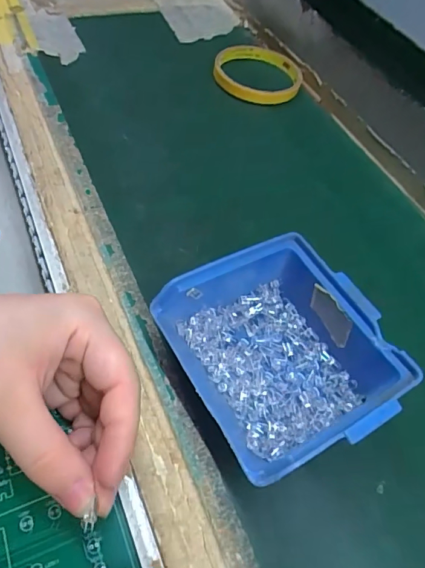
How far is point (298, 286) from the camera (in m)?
0.20
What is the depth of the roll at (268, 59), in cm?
42.0
